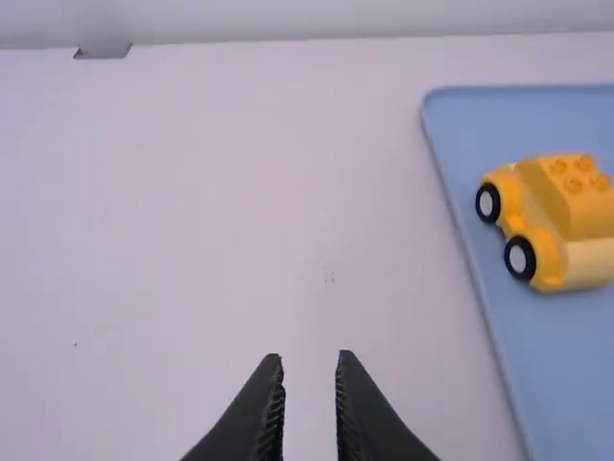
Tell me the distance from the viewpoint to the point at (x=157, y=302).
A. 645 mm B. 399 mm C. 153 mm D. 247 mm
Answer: D
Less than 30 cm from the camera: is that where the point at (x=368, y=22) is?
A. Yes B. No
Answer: B
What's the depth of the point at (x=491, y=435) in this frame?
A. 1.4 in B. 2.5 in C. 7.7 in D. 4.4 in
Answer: C
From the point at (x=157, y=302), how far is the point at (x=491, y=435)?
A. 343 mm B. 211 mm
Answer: B
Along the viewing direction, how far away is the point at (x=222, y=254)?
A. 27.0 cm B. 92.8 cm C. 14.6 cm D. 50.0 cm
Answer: A
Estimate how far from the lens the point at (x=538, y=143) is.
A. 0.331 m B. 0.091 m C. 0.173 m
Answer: A
